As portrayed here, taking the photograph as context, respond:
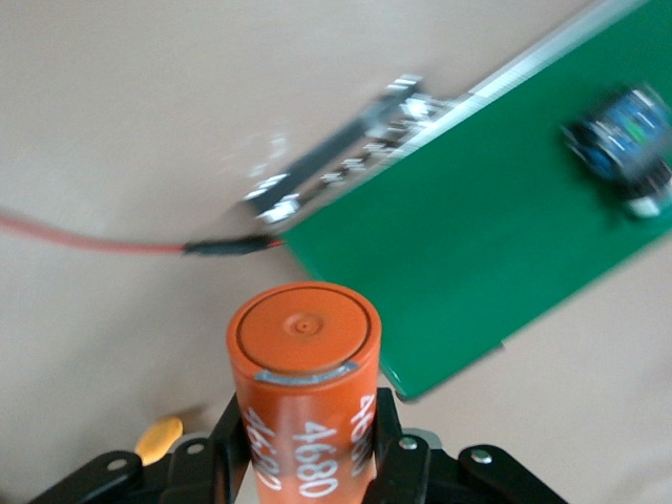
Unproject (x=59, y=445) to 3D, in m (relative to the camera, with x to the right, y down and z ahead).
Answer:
(-0.228, 0.154, 0.328)

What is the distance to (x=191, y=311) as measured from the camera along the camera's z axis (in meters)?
0.31

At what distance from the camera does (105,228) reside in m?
0.28

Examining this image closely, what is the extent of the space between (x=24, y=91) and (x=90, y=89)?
0.120 feet

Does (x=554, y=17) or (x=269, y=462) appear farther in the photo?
(x=554, y=17)

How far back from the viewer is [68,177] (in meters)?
0.26

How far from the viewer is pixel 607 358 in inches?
15.52

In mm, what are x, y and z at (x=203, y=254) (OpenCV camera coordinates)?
(-97, -1, 291)

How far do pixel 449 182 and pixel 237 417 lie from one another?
0.17 metres

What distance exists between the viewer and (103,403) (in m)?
0.32

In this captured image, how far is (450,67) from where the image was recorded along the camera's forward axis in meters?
0.28

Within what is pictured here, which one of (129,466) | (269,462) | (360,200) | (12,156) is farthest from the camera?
(12,156)

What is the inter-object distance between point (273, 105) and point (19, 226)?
0.18 meters

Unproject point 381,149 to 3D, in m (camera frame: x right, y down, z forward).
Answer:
(0.024, -0.060, 0.228)

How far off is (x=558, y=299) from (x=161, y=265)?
0.902ft

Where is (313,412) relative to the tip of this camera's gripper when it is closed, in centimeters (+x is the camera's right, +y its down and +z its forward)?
(0.3, -1.9, -5.2)

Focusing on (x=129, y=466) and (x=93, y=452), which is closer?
(x=129, y=466)

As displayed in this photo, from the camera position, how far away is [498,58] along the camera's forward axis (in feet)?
0.91

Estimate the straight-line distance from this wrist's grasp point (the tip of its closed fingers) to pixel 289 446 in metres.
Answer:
0.04

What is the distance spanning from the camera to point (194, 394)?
0.33 metres

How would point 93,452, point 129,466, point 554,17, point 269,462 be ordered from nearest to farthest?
point 129,466 < point 269,462 < point 554,17 < point 93,452

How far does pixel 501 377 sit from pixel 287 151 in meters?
0.28

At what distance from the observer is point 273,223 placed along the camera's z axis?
0.23 meters

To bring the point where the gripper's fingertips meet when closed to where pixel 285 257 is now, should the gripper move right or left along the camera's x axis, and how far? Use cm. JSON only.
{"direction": "left", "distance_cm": 3.0}

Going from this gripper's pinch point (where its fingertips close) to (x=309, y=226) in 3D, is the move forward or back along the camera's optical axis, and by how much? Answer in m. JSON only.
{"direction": "forward", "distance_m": 0.064}

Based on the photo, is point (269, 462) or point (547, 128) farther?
point (547, 128)

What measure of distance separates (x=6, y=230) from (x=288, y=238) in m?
0.19
